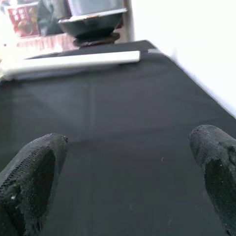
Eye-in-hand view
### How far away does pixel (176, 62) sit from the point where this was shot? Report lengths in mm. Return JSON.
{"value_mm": 570}

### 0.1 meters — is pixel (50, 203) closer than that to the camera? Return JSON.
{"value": true}

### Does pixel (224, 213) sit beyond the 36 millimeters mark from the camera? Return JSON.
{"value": true}

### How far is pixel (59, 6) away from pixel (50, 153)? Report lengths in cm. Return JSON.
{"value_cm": 148.7}

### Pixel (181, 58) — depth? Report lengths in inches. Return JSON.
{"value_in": 21.0}

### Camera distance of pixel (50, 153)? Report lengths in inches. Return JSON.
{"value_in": 3.1}

